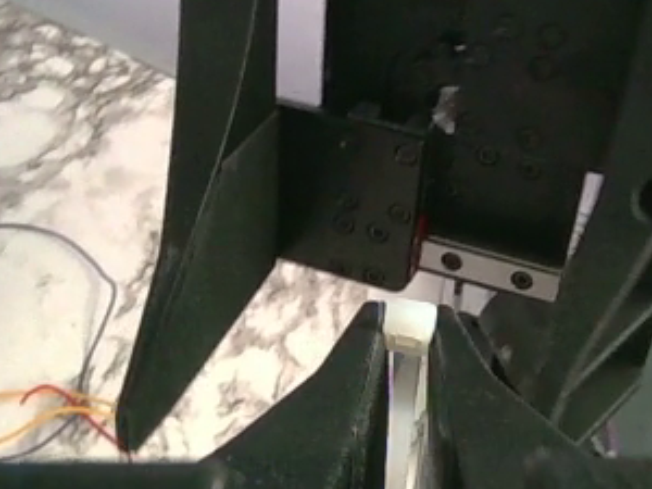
[request] I need to know: is the spot at (161,29) nearer the camera than the spot at (622,377) is? Yes or no?
[reply] No.
[request] Estimate depth: the spot at (518,420). I need it in cm. Digits only.
[reply] 9.2
[request] Of the spot at (105,205) and the spot at (490,103), which has the smaller depth?
[reply] spot at (490,103)
[request] What's the camera depth reading for the spot at (616,72)? I need it in cm. Digits only.
[reply] 18.2
[request] Give me the range from the camera to the spot at (264,316). I need it in cm. Digits only.
[reply] 59.8
[request] Straight-line distance, the spot at (264,316) to the spot at (518,420)? I need it in cm. Digits only.
[reply] 51.1
